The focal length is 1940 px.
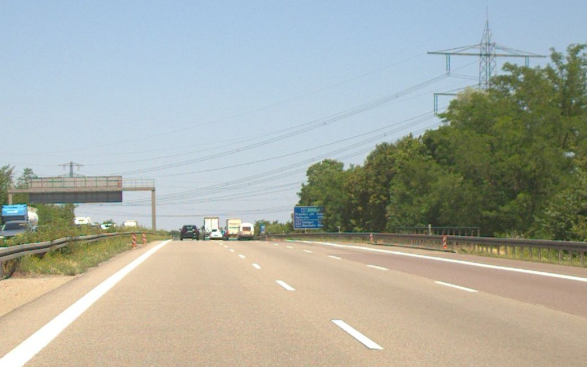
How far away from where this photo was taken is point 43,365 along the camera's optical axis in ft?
63.1

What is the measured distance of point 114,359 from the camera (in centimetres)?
2015

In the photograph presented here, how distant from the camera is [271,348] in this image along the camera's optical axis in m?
21.7

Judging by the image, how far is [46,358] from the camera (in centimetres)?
2017

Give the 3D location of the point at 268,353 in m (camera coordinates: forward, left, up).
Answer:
(21.12, 0.28, -1.84)

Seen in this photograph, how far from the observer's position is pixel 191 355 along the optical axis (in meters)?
20.4

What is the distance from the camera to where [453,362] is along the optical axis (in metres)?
20.2

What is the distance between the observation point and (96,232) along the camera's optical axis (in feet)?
241

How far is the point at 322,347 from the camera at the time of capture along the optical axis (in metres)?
22.2

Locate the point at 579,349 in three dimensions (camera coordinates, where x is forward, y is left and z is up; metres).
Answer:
(22.19, -3.27, -1.88)

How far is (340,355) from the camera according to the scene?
67.8 ft
